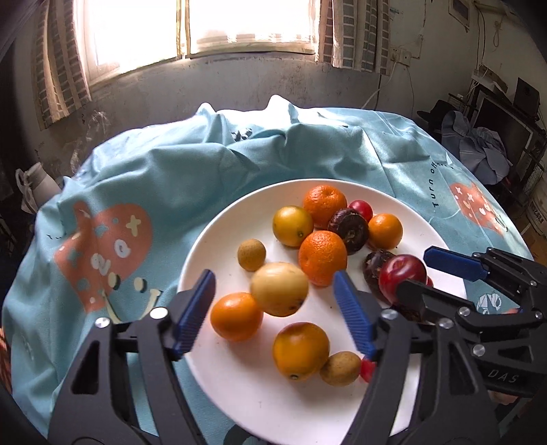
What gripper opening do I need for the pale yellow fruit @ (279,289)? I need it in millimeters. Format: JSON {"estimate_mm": 33}
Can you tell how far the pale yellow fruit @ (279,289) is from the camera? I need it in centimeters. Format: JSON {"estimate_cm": 10.9}
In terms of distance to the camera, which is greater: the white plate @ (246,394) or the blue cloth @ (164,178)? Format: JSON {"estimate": "blue cloth"}
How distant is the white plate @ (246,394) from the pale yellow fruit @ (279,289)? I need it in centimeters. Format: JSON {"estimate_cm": 8.0}
